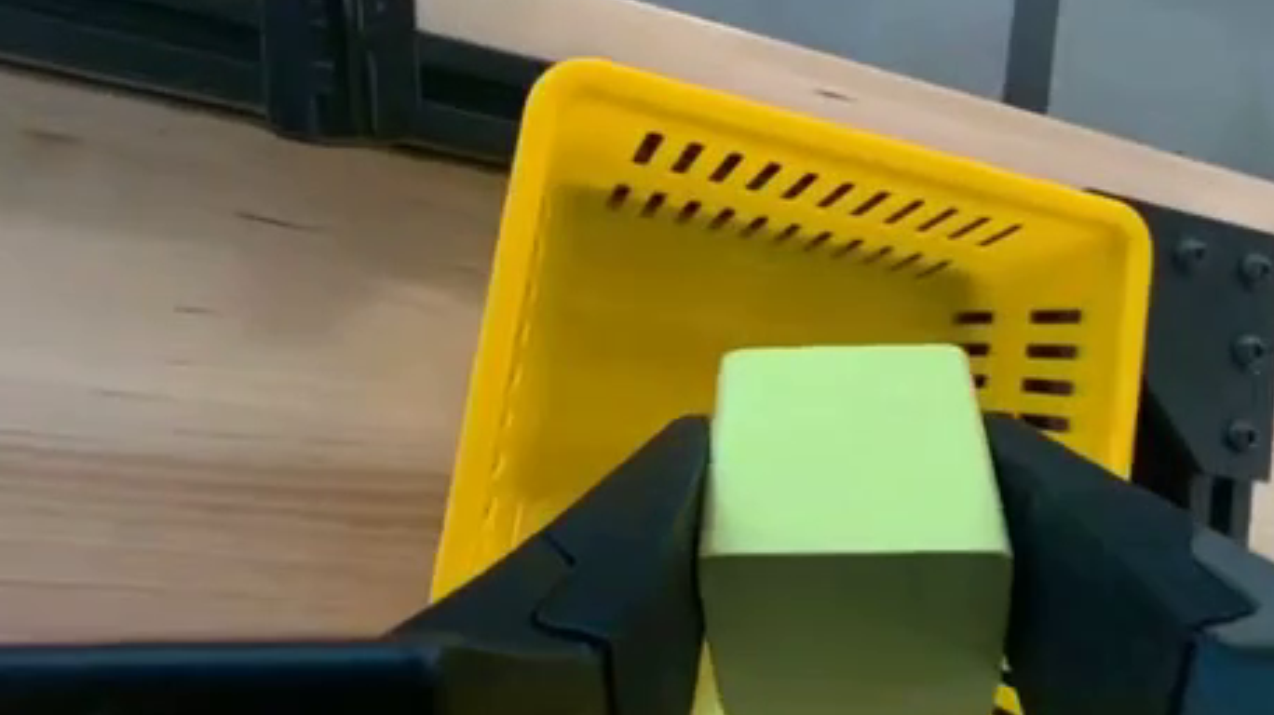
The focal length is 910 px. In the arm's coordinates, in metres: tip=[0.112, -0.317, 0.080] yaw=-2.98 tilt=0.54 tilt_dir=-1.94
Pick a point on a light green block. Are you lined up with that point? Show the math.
Light green block: pixel (853, 565)
Spot straight below the gripper: (850, 451)
Offset right in the image: about -0.009 m
Offset up in the image: about -0.010 m
Image right, in the arm's axes = (cos(yaw), sin(yaw)) = (cos(-2.98), sin(-2.98)) = (-0.987, -0.161)
Image up, in the arm's axes = (-sin(yaw), cos(yaw)) = (0.161, -0.987)
Move = offset right * image right + offset up * image up = -0.009 * (-0.987, -0.161) + (-0.010) * (0.161, -0.987) = (0.007, 0.011) m
Target = tip + move = (0.112, -0.317) + (0.007, 0.011) = (0.119, -0.306) m
Distance to move = sqrt(0.007^2 + 0.011^2) = 0.013 m
Lined up (within 0.02 m)? 0.013 < 0.02, so yes
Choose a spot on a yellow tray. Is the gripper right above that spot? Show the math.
Yellow tray: pixel (725, 224)
Spot straight below the gripper: (850, 451)
Offset right in the image: about 0.005 m (measured parallel to the ground, though from here the point appears left of the landing spot)
Offset up in the image: about 0.042 m
Image right, in the arm's axes = (cos(yaw), sin(yaw)) = (cos(-2.98), sin(-2.98)) = (-0.987, -0.161)
Image up, in the arm's axes = (-sin(yaw), cos(yaw)) = (0.161, -0.987)
Move = offset right * image right + offset up * image up = 0.005 * (-0.987, -0.161) + 0.042 * (0.161, -0.987) = (0.002, -0.042) m
Target = tip + move = (0.112, -0.317) + (0.002, -0.042) = (0.114, -0.359) m
Distance to move = sqrt(0.002^2 + (-0.042)^2) = 0.042 m
Lined up (within 0.02 m)? 0.042 >= 0.02, so no
